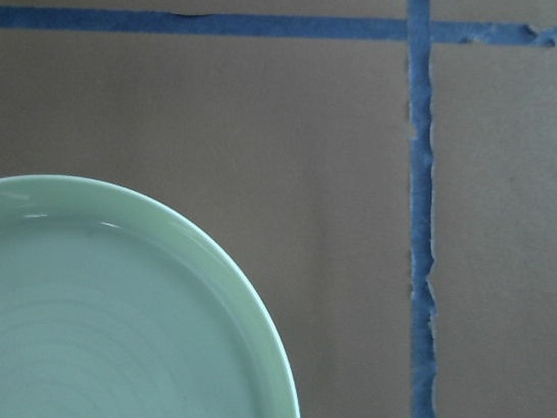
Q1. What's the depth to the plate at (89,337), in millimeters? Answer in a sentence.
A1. From where the picture was taken, the plate at (89,337) is about 173 millimeters away.

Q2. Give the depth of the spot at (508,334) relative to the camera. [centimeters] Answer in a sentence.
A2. The spot at (508,334) has a depth from the camera of 18.6 centimeters.

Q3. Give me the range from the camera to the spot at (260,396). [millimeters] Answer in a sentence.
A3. The spot at (260,396) appears at a camera distance of 173 millimeters.

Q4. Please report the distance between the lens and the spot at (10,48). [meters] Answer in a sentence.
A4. The camera is separated from the spot at (10,48) by 0.191 meters.

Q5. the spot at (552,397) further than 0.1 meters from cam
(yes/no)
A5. Yes.

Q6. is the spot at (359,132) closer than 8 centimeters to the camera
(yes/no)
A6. No.

